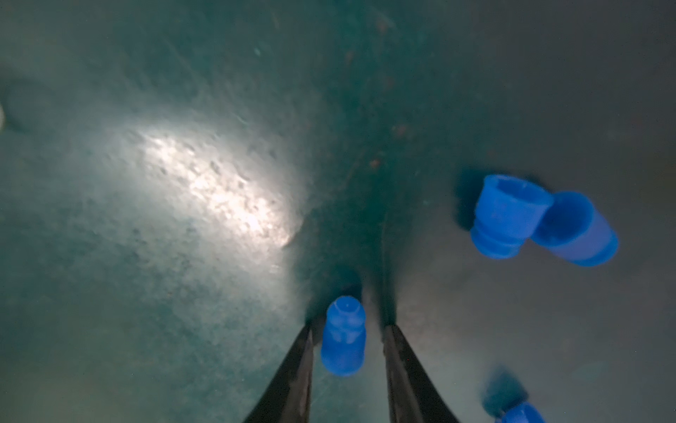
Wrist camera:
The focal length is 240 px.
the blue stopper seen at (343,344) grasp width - 1.5 centimeters
